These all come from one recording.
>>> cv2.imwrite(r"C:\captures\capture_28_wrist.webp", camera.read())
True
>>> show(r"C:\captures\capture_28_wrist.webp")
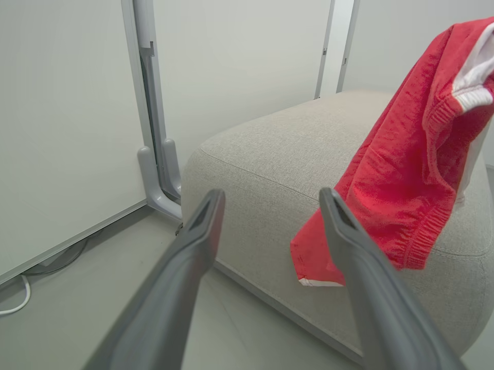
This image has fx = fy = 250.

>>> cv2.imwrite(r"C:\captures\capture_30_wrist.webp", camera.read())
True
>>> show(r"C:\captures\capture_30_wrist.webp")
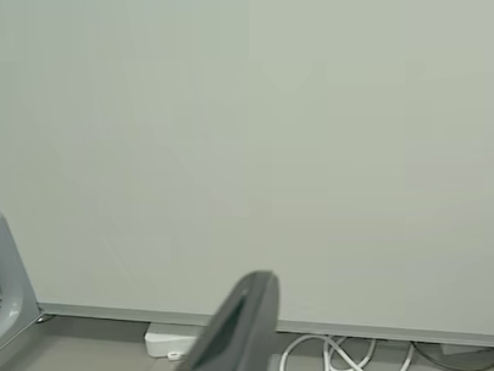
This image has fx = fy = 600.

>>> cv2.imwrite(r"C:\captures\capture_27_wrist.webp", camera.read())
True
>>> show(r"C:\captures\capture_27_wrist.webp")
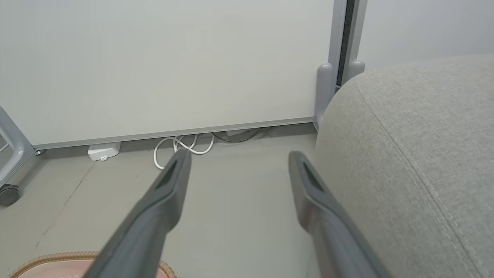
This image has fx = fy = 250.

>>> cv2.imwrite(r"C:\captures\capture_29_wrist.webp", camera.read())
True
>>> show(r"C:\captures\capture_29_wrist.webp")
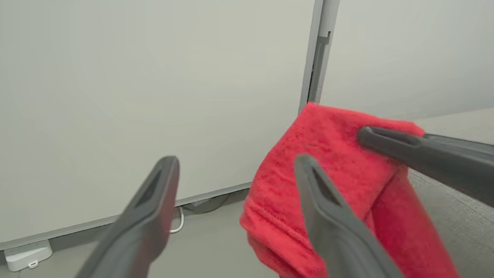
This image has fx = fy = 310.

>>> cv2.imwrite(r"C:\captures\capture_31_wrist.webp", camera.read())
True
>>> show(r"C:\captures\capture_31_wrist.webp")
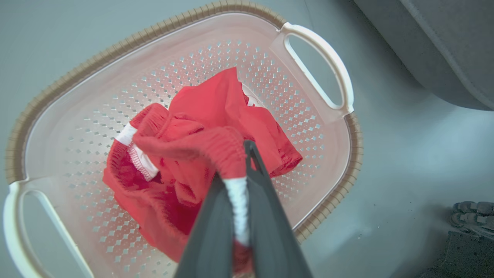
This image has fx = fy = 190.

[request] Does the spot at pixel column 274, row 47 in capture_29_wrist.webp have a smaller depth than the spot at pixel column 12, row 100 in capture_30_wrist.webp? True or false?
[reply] True.
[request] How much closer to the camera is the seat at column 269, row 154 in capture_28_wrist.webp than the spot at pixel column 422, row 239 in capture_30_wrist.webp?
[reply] 11.8 in.
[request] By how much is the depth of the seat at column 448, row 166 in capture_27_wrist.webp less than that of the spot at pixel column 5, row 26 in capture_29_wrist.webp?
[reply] 12.0 in.
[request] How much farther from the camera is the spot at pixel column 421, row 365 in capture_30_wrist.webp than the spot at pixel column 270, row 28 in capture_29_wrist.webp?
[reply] 4.6 in.
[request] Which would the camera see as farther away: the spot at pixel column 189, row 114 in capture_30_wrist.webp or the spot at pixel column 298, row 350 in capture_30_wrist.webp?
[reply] The spot at pixel column 298, row 350 in capture_30_wrist.webp.
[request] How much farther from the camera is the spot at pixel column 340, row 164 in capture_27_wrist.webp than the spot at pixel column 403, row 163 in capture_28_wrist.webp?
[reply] 4.8 in.
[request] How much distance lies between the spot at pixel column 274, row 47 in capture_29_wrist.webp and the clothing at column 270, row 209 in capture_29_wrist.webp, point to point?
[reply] Approximately 25.6 in.
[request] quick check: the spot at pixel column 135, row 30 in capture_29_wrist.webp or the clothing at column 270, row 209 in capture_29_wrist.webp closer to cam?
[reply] The clothing at column 270, row 209 in capture_29_wrist.webp.
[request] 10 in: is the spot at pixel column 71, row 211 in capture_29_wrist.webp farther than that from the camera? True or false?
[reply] True.
